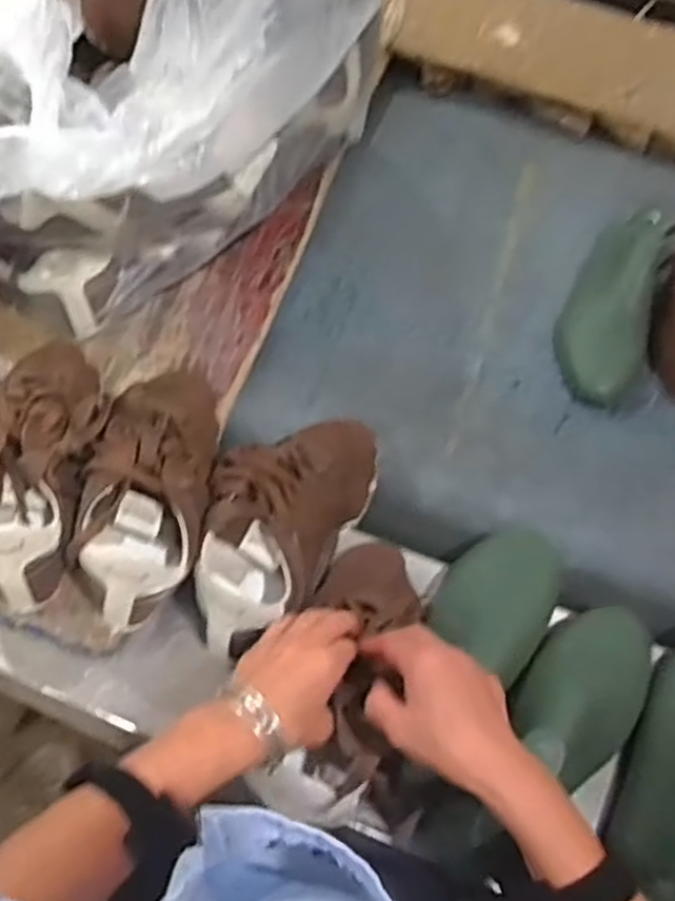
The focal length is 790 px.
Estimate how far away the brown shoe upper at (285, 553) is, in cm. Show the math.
Edges: (281, 439), (238, 656)
Actual size ≈ 19.0 cm
Size in pixels = √((281 − 238)² + (656 − 439)²) = 221 px
Distance = focal length × actual size / size in pixels = 790 × 19.0 / 221 = 67.9 cm
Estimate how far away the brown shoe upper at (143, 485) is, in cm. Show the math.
Edges: (173, 370), (116, 634)
Actual size ≈ 23.0 cm
Size in pixels = √((173 − 116)² + (634 − 370)²) = 270 px
Distance = focal length × actual size / size in pixels = 790 × 23.0 / 270 = 67.3 cm
